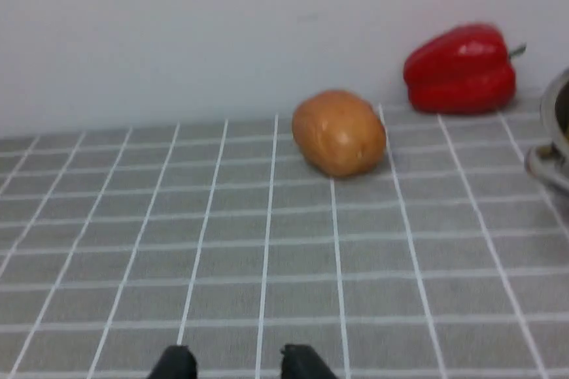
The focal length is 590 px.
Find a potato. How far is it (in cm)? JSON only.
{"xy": [339, 133], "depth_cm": 42.1}
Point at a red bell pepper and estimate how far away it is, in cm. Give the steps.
Position in the image: (462, 69)
Endpoints: (448, 31), (469, 114)
Apparent size = sqrt((469 - 448)^2 + (114 - 31)^2) = 86 px
True size ≈ 7.0 cm
Distance from the camera = focal length * true size / apparent size = 590 * 7.0 / 86 = 48.0 cm
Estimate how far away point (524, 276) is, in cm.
34.3
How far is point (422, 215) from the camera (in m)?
0.401
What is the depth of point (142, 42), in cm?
52.8
